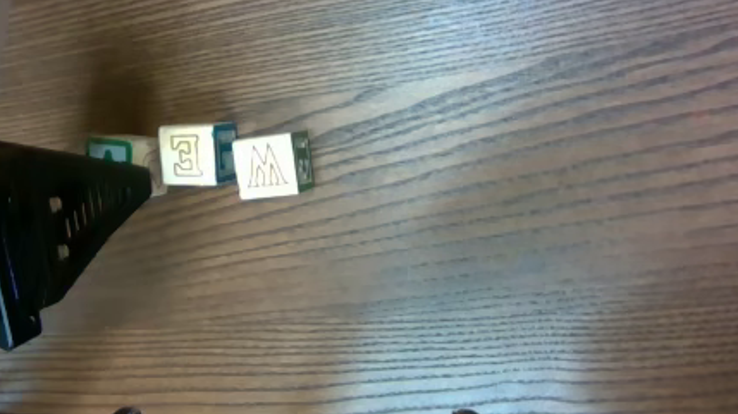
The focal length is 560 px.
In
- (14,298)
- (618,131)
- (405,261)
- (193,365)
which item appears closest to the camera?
(14,298)

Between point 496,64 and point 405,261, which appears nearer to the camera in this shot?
point 496,64

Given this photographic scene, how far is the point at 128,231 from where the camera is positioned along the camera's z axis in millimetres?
320

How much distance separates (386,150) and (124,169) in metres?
0.127

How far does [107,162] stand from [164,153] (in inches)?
1.64

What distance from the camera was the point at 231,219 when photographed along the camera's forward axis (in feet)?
1.007

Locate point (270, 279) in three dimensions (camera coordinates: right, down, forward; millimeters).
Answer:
(-56, 41, 309)

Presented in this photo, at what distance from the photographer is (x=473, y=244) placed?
0.286 meters

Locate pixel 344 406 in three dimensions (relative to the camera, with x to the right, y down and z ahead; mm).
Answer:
(-14, 114, 315)

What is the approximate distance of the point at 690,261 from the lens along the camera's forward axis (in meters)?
0.270

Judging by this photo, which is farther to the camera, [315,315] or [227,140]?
[315,315]

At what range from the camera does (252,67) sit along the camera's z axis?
0.949ft

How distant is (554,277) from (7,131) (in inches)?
12.84

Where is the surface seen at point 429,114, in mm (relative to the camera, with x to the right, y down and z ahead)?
(28, -44, 278)

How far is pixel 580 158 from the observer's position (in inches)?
10.66

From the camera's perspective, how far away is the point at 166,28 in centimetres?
29.3

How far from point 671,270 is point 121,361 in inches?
12.27

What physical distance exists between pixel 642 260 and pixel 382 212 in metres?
0.121

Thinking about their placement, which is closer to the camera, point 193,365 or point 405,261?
point 405,261

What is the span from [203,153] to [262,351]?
12.3 cm

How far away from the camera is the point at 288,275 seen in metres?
0.307

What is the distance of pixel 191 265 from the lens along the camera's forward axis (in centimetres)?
31.7

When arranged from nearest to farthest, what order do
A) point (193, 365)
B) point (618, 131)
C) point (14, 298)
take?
point (14, 298) < point (618, 131) < point (193, 365)
